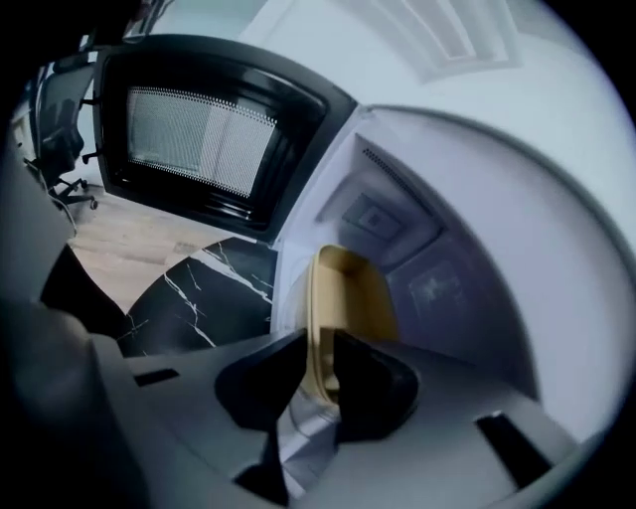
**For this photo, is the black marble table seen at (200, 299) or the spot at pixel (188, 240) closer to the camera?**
black marble table seen at (200, 299)

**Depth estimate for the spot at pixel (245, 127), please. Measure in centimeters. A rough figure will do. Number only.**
13

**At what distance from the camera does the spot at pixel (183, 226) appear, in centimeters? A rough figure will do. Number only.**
20

